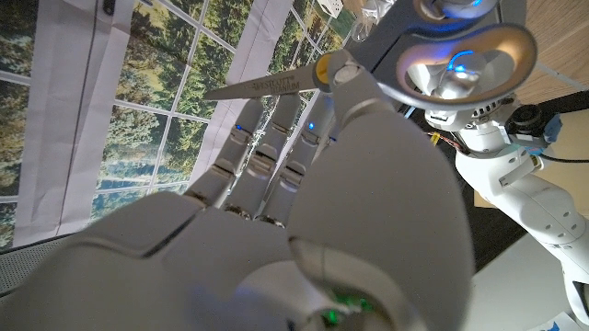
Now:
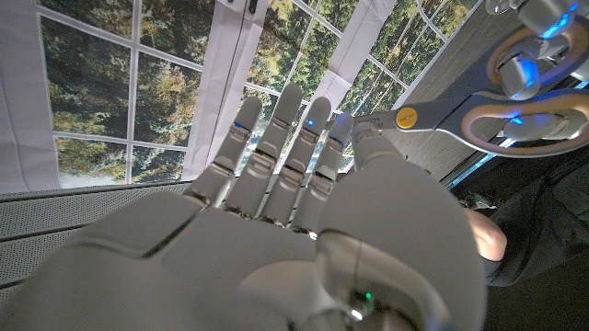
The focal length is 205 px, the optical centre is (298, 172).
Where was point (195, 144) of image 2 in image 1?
[35, 189]
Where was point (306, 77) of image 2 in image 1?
[201, 93]
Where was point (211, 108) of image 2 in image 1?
[57, 135]
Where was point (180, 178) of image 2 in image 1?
[12, 244]
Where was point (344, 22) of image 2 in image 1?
[235, 38]
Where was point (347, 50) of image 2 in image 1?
[244, 66]
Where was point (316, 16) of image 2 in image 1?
[201, 28]
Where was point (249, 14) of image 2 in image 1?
[105, 15]
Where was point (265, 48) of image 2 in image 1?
[138, 58]
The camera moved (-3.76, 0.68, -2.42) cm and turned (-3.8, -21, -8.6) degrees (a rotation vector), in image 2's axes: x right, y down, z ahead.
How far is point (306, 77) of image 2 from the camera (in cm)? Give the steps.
Same point in image 1: (201, 93)
Lens distortion: small, but non-square pixels can throw off triangulation
Estimated depth ≈ 59.8 cm
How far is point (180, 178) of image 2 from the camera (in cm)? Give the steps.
Same point in image 1: (12, 244)
Lens distortion: small, but non-square pixels can throw off triangulation
Estimated depth ≈ 58.6 cm
